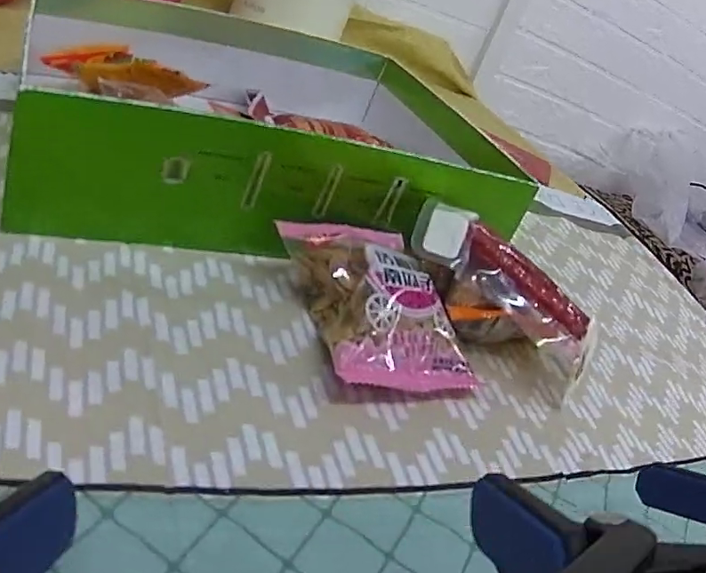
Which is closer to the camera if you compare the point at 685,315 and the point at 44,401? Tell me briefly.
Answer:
The point at 44,401 is closest.
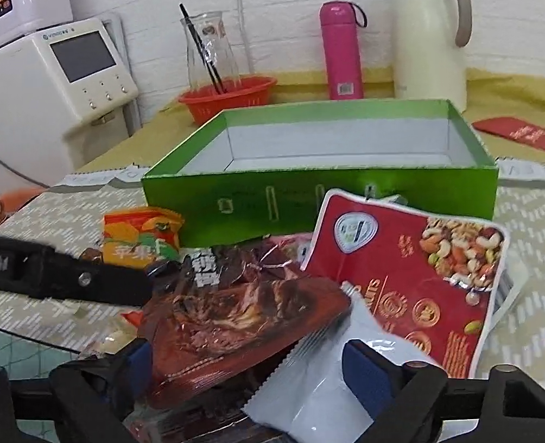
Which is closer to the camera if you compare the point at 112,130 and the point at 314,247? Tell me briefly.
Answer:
The point at 314,247 is closest.
